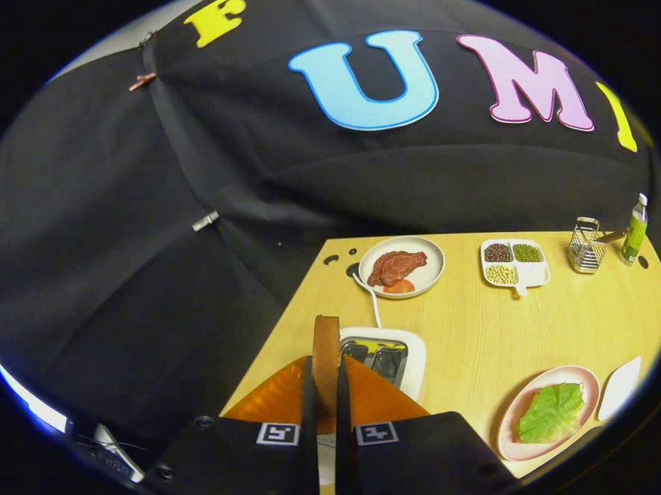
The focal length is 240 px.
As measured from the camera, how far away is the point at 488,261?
0.46m

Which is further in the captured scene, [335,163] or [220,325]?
[220,325]

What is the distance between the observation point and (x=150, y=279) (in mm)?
592

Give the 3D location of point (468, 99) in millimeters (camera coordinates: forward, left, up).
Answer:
(381, -304, 387)

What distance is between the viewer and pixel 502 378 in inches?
10.03

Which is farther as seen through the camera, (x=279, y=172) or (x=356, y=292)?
(x=279, y=172)

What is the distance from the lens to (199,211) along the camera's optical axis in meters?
0.76

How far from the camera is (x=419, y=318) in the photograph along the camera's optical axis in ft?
1.39

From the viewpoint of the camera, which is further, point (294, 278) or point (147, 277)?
point (294, 278)

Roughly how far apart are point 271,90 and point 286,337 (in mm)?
700

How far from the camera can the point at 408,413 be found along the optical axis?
75 millimetres

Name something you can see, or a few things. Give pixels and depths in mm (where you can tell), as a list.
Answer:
- white dish [620, 388]
- wire basket [586, 246]
- wooden counter [479, 328]: 353 mm
- white toaster [393, 358]: 216 mm
- pink plate [580, 375]
- leafy green lettuce leaf [550, 412]

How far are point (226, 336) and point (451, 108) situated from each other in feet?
3.42

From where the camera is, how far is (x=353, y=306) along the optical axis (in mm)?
507

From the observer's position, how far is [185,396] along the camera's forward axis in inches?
22.51

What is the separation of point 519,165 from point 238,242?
938mm

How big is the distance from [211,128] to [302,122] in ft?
1.05

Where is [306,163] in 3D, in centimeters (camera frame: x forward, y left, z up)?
(64.7, 6.7, 27.2)
